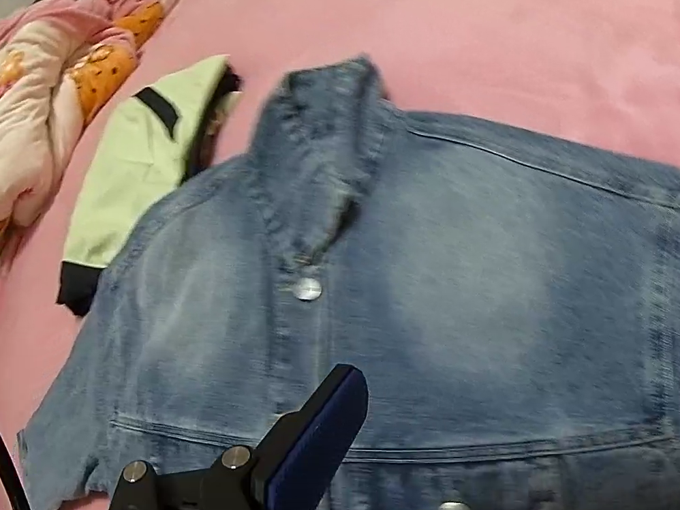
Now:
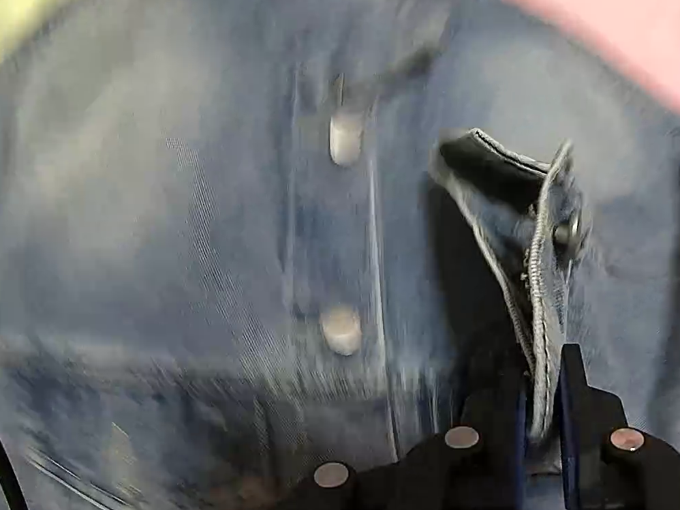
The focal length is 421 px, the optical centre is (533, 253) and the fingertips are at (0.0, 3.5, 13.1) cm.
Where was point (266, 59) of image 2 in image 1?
[259, 245]
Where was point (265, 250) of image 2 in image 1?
[261, 370]
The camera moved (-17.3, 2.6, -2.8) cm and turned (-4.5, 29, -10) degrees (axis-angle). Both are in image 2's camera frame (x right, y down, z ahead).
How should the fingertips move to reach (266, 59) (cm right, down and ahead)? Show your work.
Same point in image 1: (259, 245)
Lens distortion: too large to triangulate
Depth by eye ≈ 16.0 cm
Right of the camera ≈ -13.1 cm
Down from the camera ≈ -9.6 cm
Offset = (right, down, depth) - fingertips = (-13.1, -9.6, 16.0) - (0.0, 3.5, 13.1) = (-13.1, -13.1, 2.9) cm
If I closed now, would that point be between the fingertips? no
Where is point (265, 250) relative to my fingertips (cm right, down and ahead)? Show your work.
Same point in image 1: (261, 370)
Lens distortion: too large to triangulate
Depth by eye ≈ 14.2 cm
Right of the camera ≈ -10.6 cm
Down from the camera ≈ -0.1 cm
Offset = (right, down, depth) - fingertips = (-10.6, -0.1, 14.2) - (0.0, 3.5, 13.1) = (-10.6, -3.6, 1.1) cm
If I closed now, would that point be between the fingertips? no
